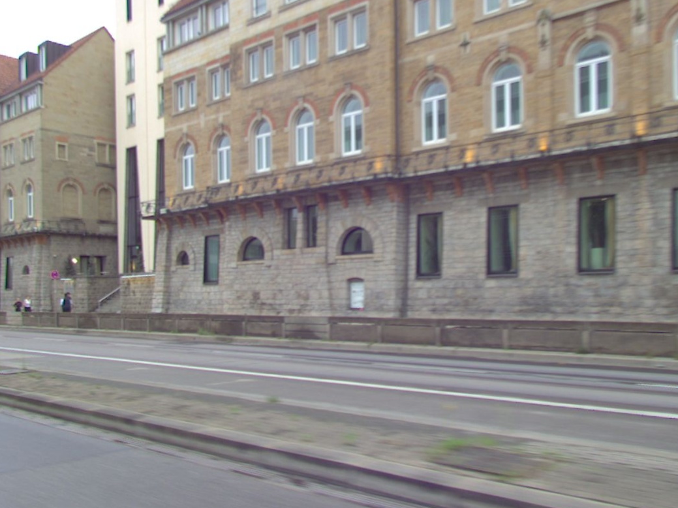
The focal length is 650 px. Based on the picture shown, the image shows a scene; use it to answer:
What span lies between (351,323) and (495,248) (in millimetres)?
5551

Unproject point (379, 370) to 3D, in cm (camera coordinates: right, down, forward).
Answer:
(91, 256, 1462)

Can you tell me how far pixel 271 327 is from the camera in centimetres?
2322

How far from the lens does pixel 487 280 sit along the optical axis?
72.3 feet

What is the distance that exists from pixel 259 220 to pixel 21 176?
2617 centimetres

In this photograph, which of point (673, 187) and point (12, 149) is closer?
point (673, 187)

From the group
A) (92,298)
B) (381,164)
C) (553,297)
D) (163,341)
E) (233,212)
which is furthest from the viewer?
(92,298)

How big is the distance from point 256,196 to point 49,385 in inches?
766

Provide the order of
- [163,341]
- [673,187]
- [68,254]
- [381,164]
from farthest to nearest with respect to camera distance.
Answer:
[68,254] > [163,341] > [381,164] > [673,187]

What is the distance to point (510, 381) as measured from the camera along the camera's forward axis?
1252 cm

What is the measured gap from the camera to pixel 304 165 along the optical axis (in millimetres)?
27667

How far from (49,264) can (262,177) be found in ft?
73.9

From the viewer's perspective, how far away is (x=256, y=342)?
2312 cm

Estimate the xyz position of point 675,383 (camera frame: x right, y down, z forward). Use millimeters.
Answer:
(6142, 2296, 11817)

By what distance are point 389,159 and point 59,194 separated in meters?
29.6

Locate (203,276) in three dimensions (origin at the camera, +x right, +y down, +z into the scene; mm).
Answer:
(-6686, 1092, 32200)

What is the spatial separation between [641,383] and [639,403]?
3001 mm

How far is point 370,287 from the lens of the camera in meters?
24.5

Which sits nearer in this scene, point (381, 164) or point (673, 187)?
point (673, 187)

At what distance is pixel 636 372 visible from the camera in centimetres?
1457

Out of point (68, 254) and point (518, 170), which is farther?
point (68, 254)

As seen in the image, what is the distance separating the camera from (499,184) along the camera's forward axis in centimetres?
2202

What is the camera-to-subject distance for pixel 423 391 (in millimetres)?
10927
